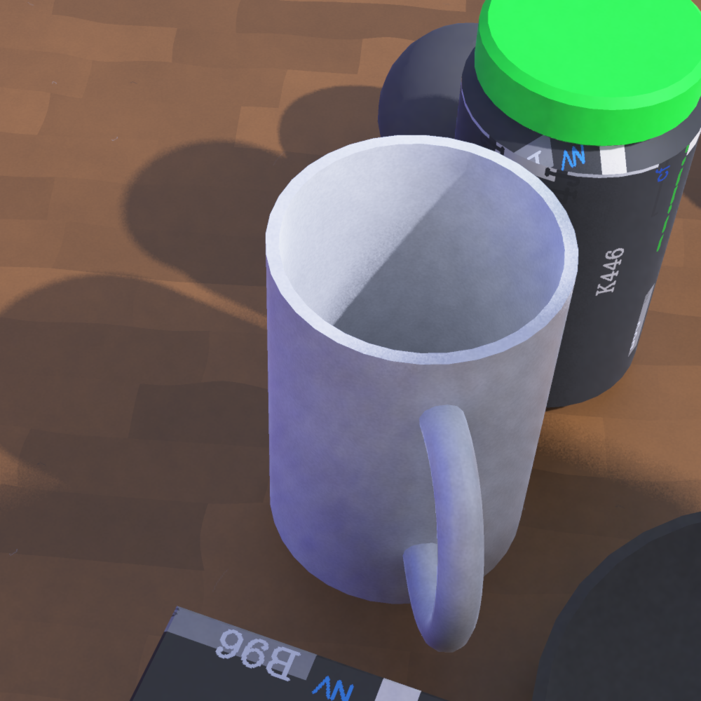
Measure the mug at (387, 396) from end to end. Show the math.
True span ≈ 12.1 cm
Edges: (343, 592), (447, 138)
Apparent span = √((447 − 343)² + (592 − 138)²) = 466 px
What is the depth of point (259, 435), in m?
0.413
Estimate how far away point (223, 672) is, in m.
0.296
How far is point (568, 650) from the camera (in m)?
0.348
